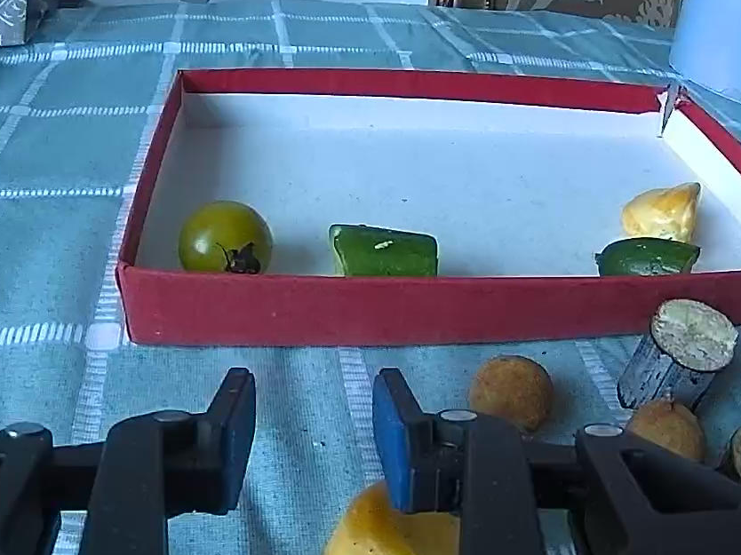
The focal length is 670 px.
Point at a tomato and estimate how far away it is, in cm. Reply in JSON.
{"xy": [224, 237], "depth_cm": 23.2}
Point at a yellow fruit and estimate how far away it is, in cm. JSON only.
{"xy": [664, 213], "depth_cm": 27.5}
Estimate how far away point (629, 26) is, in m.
0.670
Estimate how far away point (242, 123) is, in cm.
37.0
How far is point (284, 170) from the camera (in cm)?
33.2
